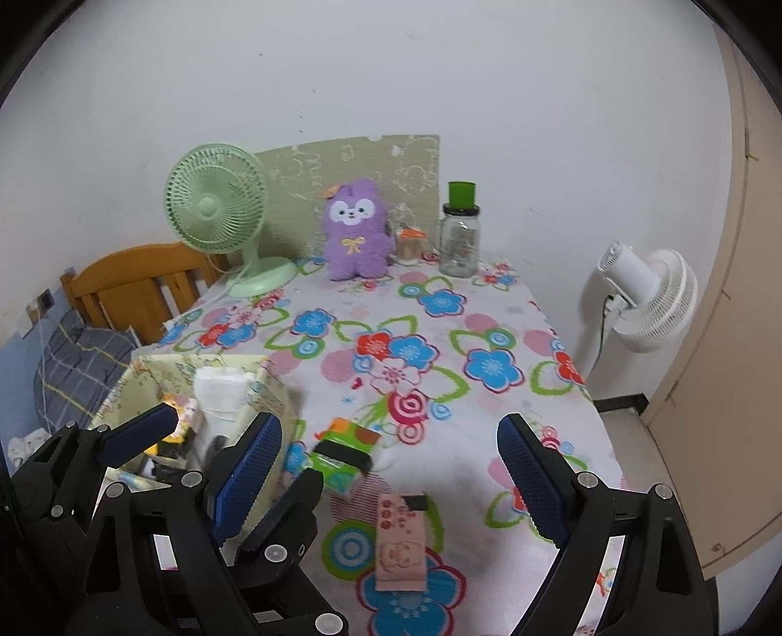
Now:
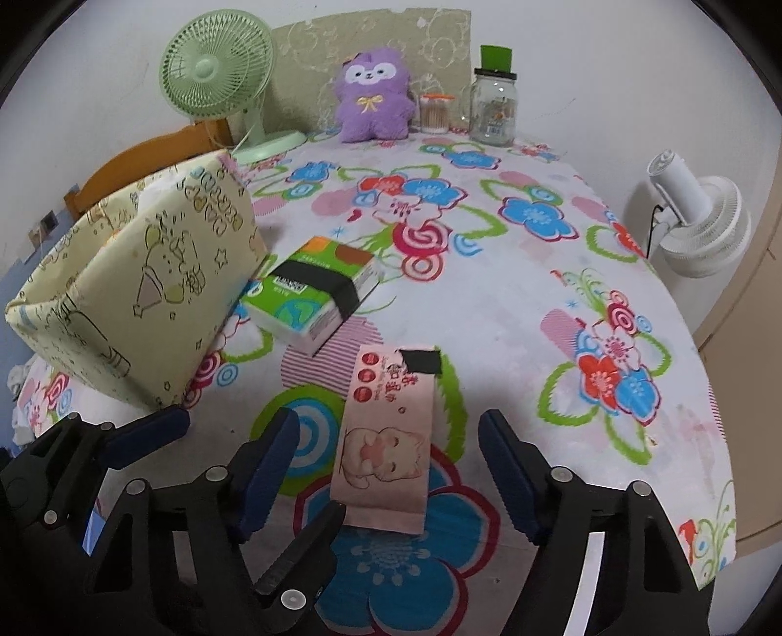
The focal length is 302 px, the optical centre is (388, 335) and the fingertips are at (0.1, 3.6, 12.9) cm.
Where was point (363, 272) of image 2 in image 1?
[374, 447]
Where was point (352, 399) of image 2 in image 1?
[380, 527]
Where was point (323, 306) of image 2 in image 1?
[354, 475]
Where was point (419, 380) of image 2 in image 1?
[416, 514]
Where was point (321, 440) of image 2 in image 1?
[365, 550]
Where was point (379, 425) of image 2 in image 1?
[397, 540]
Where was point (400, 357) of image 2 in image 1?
[403, 501]
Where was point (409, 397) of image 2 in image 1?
[411, 524]
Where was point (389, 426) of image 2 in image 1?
[402, 540]
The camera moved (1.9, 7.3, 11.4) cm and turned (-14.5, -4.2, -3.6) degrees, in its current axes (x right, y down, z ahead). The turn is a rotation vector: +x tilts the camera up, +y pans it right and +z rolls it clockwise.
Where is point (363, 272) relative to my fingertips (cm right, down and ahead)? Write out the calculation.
In image 1: (374, 447)
Lens distortion: too large to triangulate
Estimated depth ≈ 17.9 cm
Right of the camera = (x - centre x) × depth / focal length = (363 - 388) × 17.9 / 302 = -1.5 cm
Down from the camera = (y - centre y) × depth / focal length = (272 - 335) × 17.9 / 302 = -3.7 cm
Offset = (right, down, depth) - fingertips = (-1.5, -3.7, 17.9) - (0.1, 3.6, 12.9) = (-1.6, -7.3, 5.0) cm
Between the fingers? no
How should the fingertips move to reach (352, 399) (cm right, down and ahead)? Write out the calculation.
In image 1: (380, 527)
Lens distortion: too large to triangulate
Estimated depth ≈ 13.8 cm
Right of the camera = (x - centre x) × depth / focal length = (352 - 388) × 13.8 / 302 = -1.6 cm
Down from the camera = (y - centre y) × depth / focal length = (399 - 335) × 13.8 / 302 = 2.9 cm
Offset = (right, down, depth) - fingertips = (-1.6, 2.9, 13.8) - (0.1, 3.6, 12.9) = (-1.7, -0.7, 0.9) cm
Between the fingers? maybe
